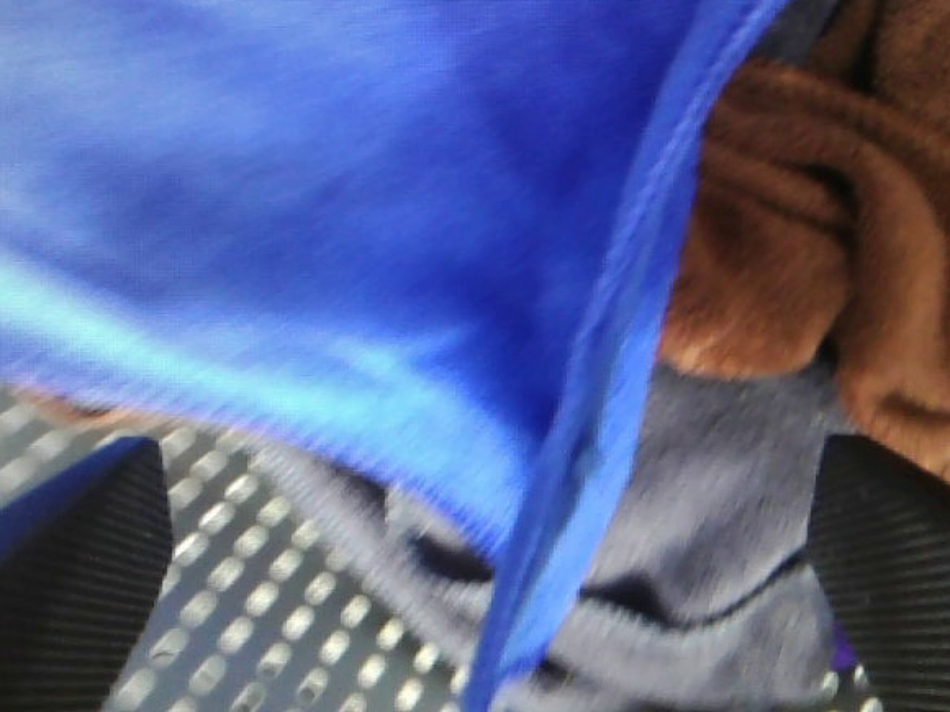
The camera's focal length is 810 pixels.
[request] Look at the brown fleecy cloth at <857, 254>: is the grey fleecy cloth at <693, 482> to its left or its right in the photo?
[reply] Left
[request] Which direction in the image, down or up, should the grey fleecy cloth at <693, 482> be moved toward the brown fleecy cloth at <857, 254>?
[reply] Up
